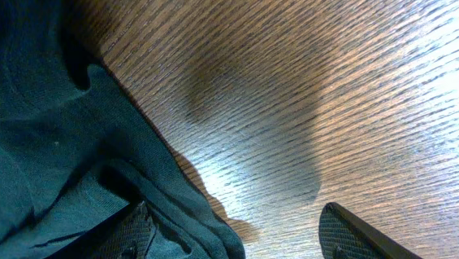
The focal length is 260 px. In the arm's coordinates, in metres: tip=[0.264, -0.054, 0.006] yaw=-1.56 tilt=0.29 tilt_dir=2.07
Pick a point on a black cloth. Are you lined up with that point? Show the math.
Black cloth: pixel (67, 140)
Spot straight below the gripper: (244, 181)
Error right in the image ≈ -0.080 m
Error up in the image ≈ 0.009 m
Image right, in the arm's axes = (cos(yaw), sin(yaw)) = (cos(-1.56), sin(-1.56)) = (0.011, -1.000)
Image up, in the arm's axes = (-sin(yaw), cos(yaw)) = (1.000, 0.011)
Move = error right · image right + error up · image up = -0.080 · (0.011, -1.000) + 0.009 · (1.000, 0.011) = (0.008, 0.080) m
Goal = tip + move = (0.264, -0.054) + (0.008, 0.080) = (0.272, 0.026) m
Length of the move = √(0.008² + 0.080²) = 0.080 m
Lined up (within 0.02 m)? 0.080 ≥ 0.02, so no
